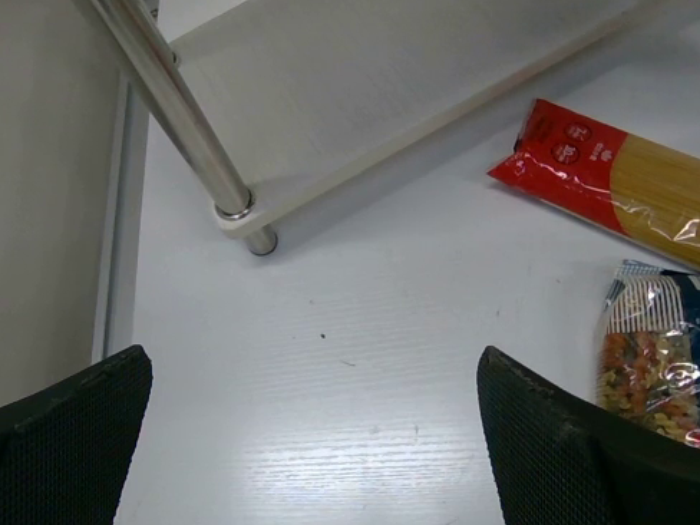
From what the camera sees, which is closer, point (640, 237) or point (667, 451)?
point (667, 451)

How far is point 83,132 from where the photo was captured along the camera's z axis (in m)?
0.542

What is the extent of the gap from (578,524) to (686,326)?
0.994 feet

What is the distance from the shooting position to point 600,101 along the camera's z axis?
480 mm

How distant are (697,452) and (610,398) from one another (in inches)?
11.78

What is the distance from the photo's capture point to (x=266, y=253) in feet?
1.517

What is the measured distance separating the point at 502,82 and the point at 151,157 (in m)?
0.319

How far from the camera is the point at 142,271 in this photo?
476 mm

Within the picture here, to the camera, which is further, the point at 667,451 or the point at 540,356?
the point at 540,356

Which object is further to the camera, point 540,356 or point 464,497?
point 540,356

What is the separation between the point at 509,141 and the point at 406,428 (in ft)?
0.823

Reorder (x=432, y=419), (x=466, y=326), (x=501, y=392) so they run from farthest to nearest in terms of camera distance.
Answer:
(x=466, y=326)
(x=432, y=419)
(x=501, y=392)

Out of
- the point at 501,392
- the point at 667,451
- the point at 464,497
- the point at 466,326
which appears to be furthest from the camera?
the point at 466,326

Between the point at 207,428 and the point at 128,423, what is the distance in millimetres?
299

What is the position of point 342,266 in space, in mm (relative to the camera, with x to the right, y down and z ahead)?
(-7, 3, 451)

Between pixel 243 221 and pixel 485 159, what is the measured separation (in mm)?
208

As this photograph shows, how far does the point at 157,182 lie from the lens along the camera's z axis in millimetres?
515

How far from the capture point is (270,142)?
0.426 m

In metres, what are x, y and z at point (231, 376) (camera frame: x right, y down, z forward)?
(-0.091, 0.088, 0.426)

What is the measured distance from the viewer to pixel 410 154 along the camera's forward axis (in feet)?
1.595

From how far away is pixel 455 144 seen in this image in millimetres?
484

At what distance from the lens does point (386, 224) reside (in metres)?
0.461

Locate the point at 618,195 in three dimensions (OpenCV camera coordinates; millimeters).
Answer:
(193, -48, 411)
